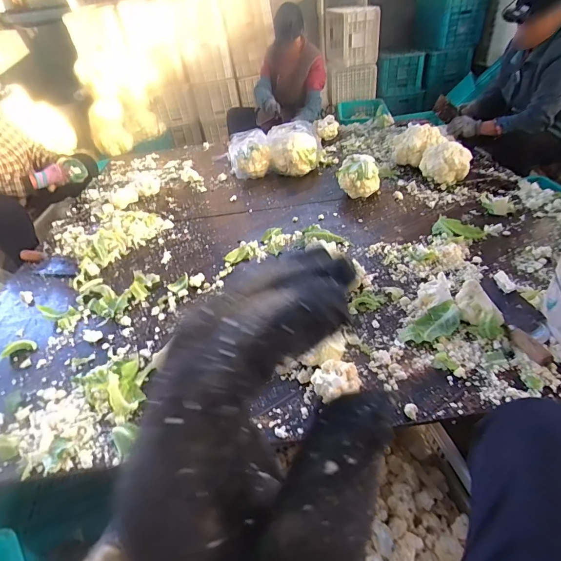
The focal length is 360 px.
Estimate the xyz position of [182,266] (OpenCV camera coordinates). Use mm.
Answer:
(-303, -44, 1106)

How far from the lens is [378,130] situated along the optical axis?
187.2 centimetres

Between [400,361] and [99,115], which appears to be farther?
[99,115]

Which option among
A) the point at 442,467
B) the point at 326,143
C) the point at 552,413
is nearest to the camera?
the point at 552,413

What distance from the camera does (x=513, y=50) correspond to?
4.828 ft

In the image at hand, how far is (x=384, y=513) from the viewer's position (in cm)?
64.9

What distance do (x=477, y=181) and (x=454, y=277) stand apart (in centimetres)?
63.0

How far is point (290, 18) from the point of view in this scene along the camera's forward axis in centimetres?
179.3

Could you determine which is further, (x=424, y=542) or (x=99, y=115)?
(x=99, y=115)

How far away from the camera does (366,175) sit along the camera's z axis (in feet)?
4.182

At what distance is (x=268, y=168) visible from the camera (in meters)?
1.561

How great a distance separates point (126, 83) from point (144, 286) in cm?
190.1

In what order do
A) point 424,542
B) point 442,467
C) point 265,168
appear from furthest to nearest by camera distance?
1. point 265,168
2. point 442,467
3. point 424,542

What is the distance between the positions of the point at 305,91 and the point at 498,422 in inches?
74.17

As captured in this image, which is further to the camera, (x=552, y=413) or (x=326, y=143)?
(x=326, y=143)

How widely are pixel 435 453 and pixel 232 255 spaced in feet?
2.428

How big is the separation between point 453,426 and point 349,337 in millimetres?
264

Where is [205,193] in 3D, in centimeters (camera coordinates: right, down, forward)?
(-31.6, -36.5, 151.2)

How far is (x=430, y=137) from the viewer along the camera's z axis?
1426mm

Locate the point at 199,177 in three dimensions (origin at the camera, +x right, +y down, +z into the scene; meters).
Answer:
(-0.364, -0.460, 1.606)

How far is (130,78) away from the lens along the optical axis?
2.359 m

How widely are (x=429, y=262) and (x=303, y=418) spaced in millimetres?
584

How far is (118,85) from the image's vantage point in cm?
229.9
